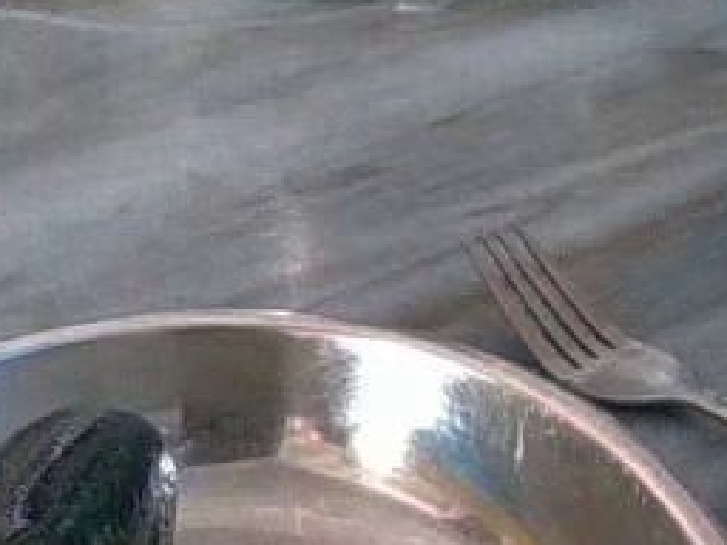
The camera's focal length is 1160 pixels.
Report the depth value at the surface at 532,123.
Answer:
Looks like 36.8 centimeters.
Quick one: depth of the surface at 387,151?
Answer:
It's roughly 35.0 centimeters from the lens.
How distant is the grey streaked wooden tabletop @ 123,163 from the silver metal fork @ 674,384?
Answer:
I get 18.0 centimeters.
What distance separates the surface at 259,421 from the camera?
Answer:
Maybe 21.1 centimeters.
